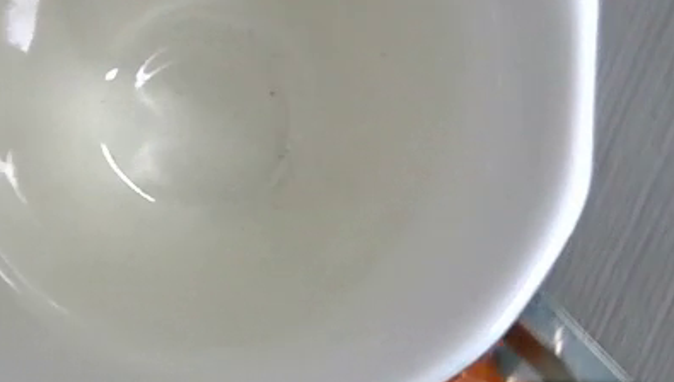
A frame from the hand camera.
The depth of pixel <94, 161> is 102 mm.
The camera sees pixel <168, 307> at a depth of 88 mm.
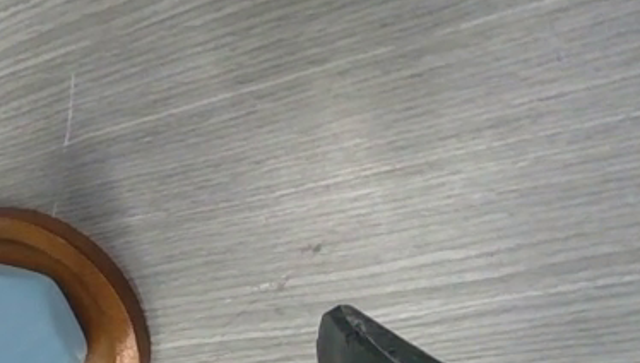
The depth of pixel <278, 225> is 267 mm.
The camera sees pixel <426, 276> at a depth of 264 mm.
